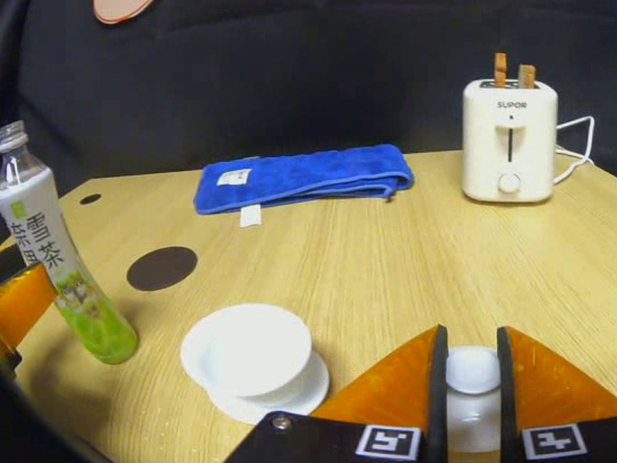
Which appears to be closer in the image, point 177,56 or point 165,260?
point 165,260

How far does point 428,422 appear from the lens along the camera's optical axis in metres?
0.087

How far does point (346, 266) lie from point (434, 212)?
0.172 meters

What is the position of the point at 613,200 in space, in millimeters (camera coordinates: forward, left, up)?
(382, -425, 36)

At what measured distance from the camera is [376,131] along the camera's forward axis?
2.214 ft

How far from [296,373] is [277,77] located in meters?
0.612

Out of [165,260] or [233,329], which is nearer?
[233,329]

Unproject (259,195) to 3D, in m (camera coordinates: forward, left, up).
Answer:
(0.576, 0.079, 0.061)

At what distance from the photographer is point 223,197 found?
58.2 cm

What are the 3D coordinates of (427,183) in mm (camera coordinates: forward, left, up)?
(573, -196, 89)

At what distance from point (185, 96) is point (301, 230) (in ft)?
1.489

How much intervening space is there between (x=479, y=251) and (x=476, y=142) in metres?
0.186

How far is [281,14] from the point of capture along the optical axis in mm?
573

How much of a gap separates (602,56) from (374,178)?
0.567 m

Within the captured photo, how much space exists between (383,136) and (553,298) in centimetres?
51.1

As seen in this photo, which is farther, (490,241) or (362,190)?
(362,190)

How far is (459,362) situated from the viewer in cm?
12.5

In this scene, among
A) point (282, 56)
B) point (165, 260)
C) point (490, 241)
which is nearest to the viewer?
point (490, 241)

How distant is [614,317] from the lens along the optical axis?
0.688ft

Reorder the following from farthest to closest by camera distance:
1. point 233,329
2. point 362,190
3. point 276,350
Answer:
1. point 362,190
2. point 233,329
3. point 276,350

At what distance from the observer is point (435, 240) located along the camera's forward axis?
39.9 cm

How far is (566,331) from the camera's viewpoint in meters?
0.219

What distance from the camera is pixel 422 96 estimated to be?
2.023 ft
